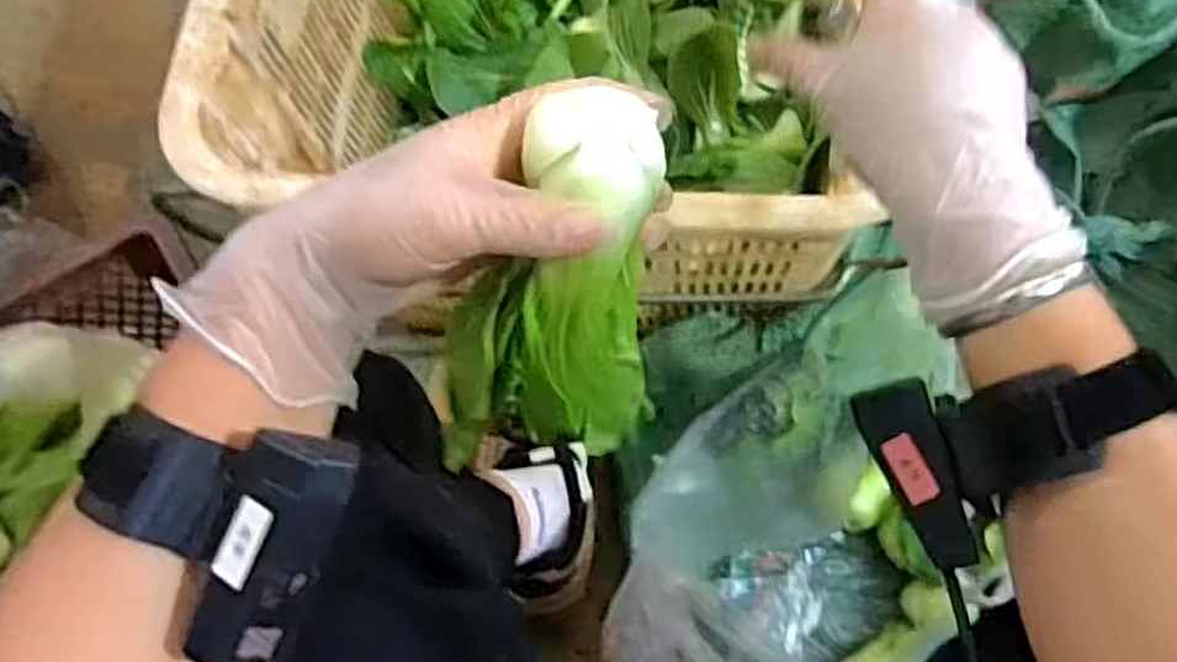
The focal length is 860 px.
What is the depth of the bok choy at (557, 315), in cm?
33.8
